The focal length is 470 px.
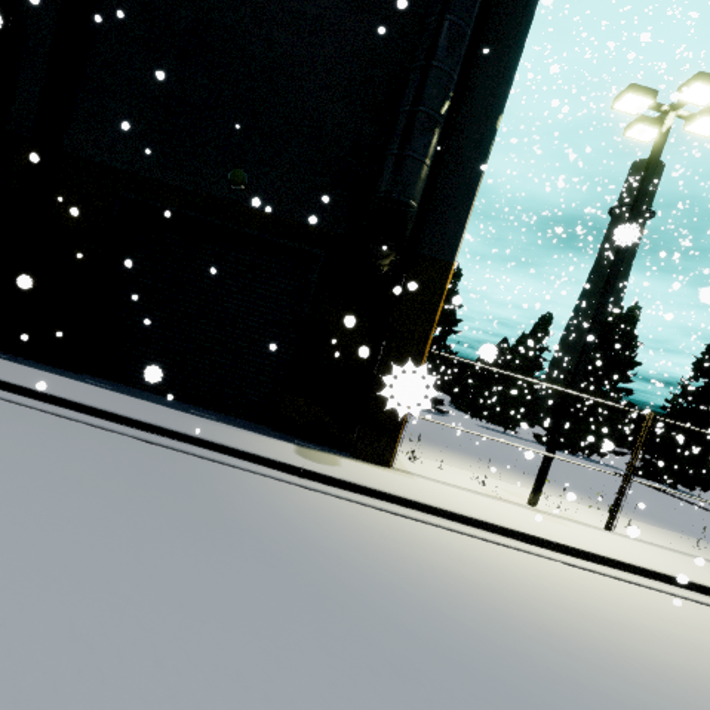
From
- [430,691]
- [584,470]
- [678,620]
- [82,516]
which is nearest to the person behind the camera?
[430,691]

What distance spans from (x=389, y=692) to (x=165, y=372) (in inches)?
383

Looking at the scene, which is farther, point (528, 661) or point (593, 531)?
point (593, 531)

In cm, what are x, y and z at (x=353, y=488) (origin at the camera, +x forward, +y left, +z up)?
(884, 6, -257)

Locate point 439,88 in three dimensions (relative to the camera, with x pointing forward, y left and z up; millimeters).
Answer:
(9731, -1527, 4965)

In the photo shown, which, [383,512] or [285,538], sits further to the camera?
[383,512]

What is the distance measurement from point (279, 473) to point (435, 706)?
542cm

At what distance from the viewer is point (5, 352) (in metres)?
11.0

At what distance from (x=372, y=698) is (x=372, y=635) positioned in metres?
0.90

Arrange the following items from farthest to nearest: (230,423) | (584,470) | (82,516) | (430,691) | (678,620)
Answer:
(584,470) → (230,423) → (678,620) → (82,516) → (430,691)

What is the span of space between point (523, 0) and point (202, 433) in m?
11.4

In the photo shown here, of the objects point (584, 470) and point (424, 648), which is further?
point (584, 470)

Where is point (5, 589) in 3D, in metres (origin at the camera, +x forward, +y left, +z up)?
(3.26, 2.71, -1.81)

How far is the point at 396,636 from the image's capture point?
174 inches

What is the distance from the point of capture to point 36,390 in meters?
8.39

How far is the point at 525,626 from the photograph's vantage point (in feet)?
18.3

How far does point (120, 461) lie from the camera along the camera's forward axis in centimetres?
678

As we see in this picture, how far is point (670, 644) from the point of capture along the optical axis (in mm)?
6510

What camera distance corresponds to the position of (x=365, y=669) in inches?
148

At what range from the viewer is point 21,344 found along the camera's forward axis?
10996 mm

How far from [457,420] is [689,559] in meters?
34.9

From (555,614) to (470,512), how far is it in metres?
3.03

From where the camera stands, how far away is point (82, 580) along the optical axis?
144 inches
